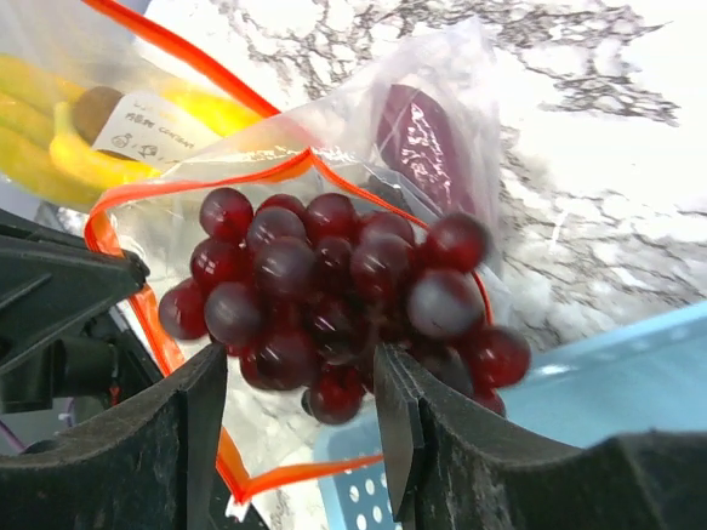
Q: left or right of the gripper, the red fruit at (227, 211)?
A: left
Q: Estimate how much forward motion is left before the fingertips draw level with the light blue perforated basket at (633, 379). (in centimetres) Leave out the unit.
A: 3.7
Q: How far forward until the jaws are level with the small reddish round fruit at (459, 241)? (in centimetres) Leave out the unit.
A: 3.2
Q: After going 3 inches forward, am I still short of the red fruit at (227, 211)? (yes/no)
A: No.
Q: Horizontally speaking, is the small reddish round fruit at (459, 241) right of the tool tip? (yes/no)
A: Yes.
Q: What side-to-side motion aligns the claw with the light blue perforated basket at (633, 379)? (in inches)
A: right 6.6
